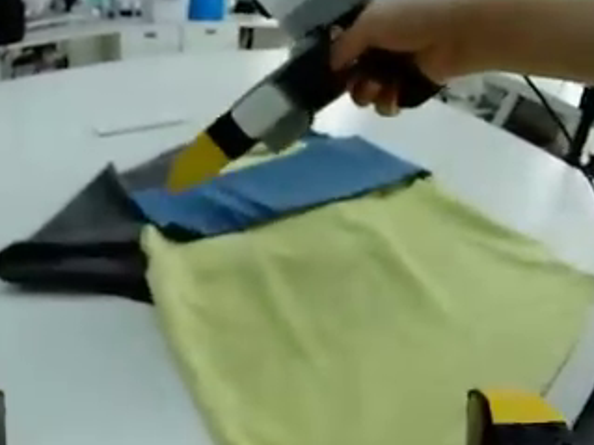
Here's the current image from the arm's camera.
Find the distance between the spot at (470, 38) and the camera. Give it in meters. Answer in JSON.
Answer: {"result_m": 0.200}
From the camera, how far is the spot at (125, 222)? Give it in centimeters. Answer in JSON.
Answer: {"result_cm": 29.4}
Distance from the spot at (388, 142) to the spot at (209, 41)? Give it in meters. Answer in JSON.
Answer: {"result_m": 2.197}
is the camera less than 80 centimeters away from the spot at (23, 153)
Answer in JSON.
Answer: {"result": true}
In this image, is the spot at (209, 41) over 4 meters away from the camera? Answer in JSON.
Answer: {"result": false}
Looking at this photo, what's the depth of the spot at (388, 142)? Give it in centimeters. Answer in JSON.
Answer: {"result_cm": 55.1}
